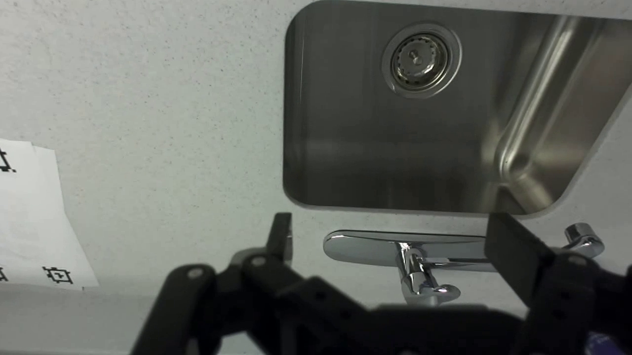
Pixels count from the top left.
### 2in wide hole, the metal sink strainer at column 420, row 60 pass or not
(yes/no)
no

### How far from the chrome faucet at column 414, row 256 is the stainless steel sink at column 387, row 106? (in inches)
about 9.3in

